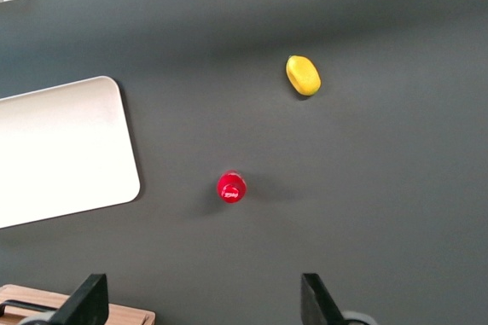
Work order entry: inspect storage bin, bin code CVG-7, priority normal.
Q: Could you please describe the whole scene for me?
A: The photo looks down on a dark grey surface with a few well-separated items on it. There is a pale flat panel or tray with rounded corners on the left, a small red round object near the middle, and a yellow oval object towards the top right. Part of a light brown, wood-like item is at the lower left, and the dark gripper jaws show along the bottom edge.
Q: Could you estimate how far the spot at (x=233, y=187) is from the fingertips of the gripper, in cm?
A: 36.8 centimeters
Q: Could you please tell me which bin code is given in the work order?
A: CVG-7
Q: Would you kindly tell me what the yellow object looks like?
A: It is a smooth, rounded oval object that resembles a lemon or a similar fruit.
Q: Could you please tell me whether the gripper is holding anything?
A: No, the gripper's jaws are open and are not holding anything.
